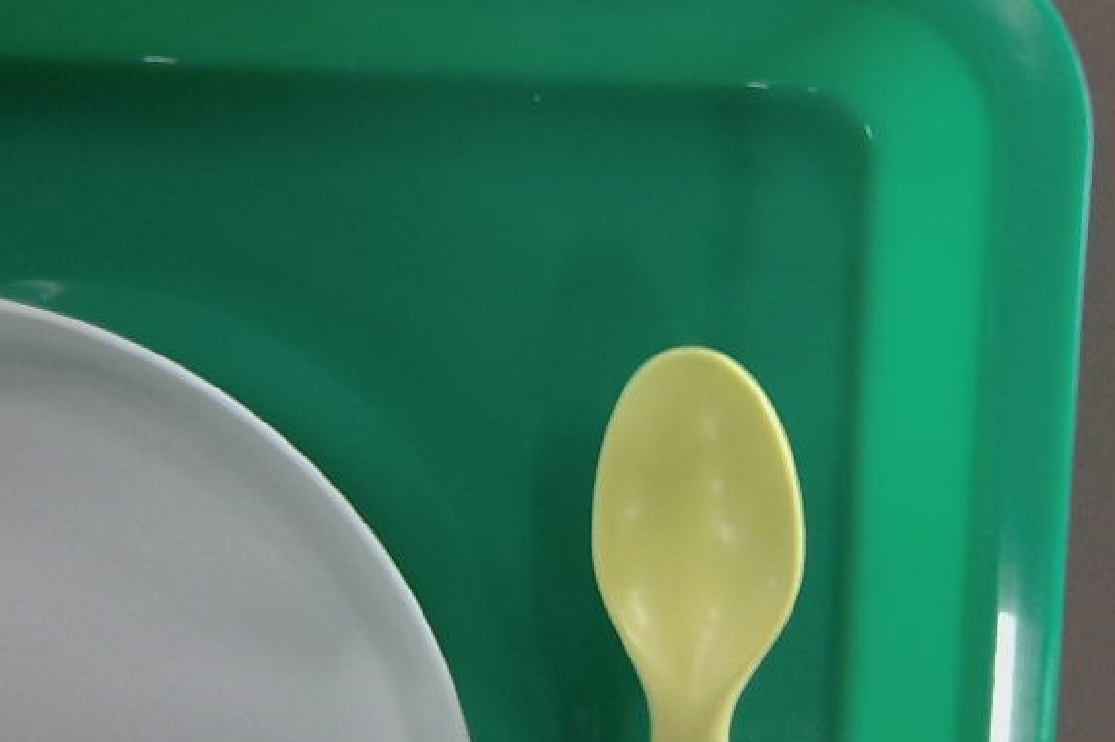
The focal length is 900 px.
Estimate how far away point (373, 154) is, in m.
0.163
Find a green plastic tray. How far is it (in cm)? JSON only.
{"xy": [952, 434], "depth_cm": 16.2}
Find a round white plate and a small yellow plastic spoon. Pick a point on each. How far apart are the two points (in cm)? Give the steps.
Round white plate: at (197, 589), depth ~ 16.0 cm
Small yellow plastic spoon: at (696, 531), depth ~ 14.8 cm
Gap in the image plane ~ 8.8 cm
Depth gap = 16.0 - 14.8 = 1.2 cm
Straight-line distance = sqrt(gap in the image plane**2 + depth gap**2) = sqrt(8.8**2 + 1.2**2) = 8.9 cm
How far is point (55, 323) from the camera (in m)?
0.149
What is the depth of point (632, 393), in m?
0.155
